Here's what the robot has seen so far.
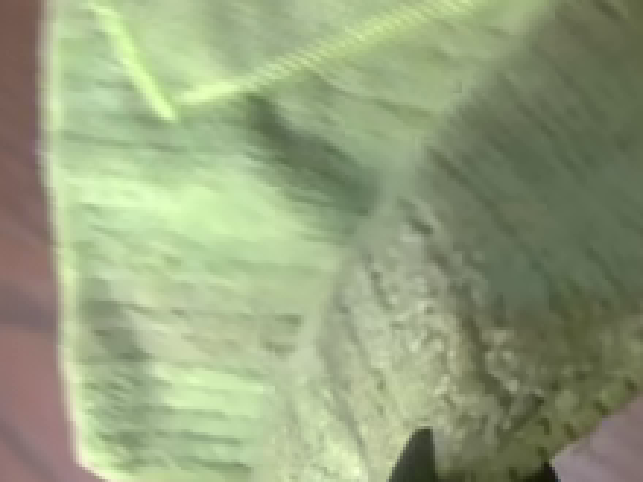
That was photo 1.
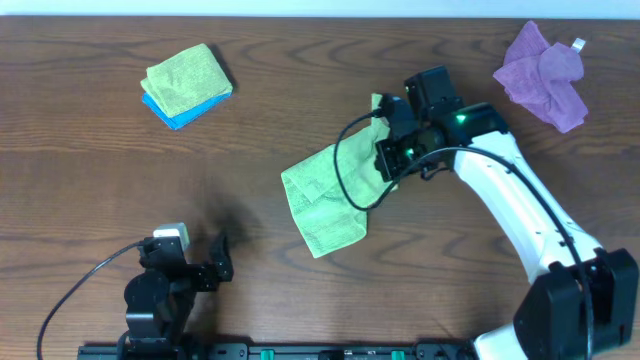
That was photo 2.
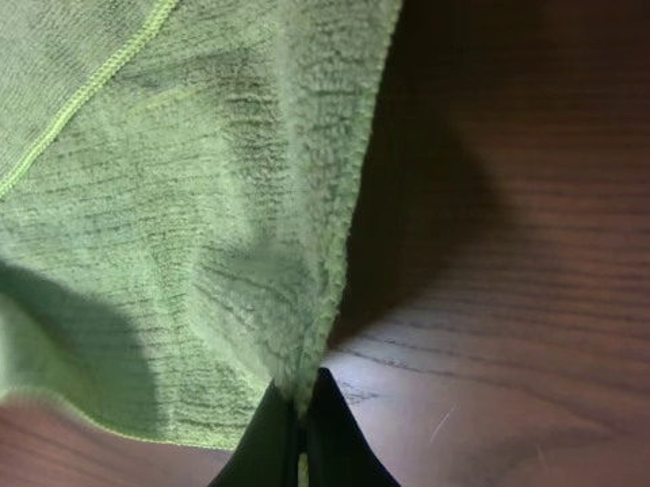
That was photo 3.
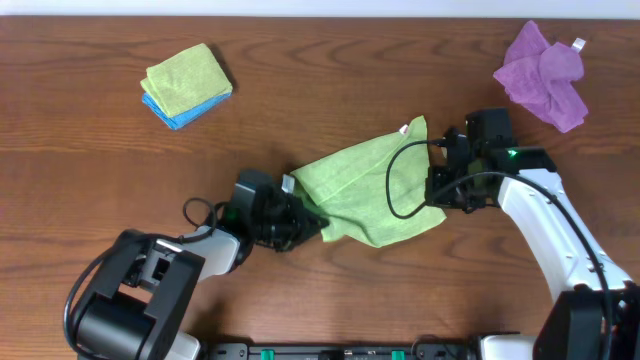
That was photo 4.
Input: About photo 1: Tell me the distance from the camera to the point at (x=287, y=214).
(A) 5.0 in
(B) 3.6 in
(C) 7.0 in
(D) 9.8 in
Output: D
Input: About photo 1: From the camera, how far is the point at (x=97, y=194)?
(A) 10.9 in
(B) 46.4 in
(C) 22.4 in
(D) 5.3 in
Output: A
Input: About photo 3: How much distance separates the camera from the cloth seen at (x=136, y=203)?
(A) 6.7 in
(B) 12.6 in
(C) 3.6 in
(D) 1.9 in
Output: A
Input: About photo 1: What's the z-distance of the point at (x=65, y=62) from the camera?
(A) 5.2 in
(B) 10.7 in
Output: B
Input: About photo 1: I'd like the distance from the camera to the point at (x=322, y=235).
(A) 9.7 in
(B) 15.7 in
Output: A
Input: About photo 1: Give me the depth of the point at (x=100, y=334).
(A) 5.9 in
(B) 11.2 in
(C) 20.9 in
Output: B
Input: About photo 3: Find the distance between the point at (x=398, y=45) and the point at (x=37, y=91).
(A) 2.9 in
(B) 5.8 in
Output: B
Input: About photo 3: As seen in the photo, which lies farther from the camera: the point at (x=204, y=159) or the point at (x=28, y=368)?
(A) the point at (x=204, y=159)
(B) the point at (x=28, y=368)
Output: B
